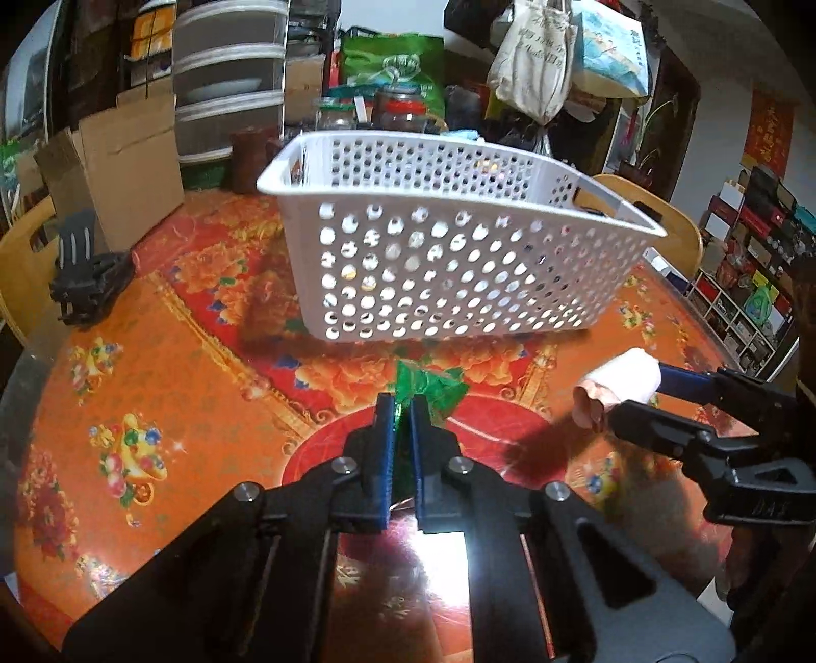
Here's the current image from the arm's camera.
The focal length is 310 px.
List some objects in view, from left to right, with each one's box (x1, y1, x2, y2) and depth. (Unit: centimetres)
white plastic basket: [258, 131, 666, 342], 15.8 cm
cardboard box: [284, 55, 325, 124], 70.7 cm
glass jar: [315, 98, 357, 131], 42.0 cm
green bag: [341, 33, 445, 118], 80.1 cm
glass jar: [372, 84, 422, 127], 53.3 cm
glass jar: [379, 100, 428, 133], 53.4 cm

